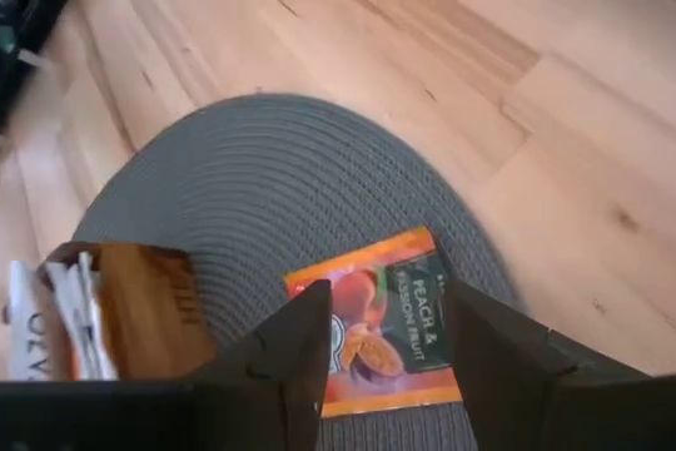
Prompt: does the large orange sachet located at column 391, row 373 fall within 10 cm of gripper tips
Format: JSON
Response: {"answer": true}

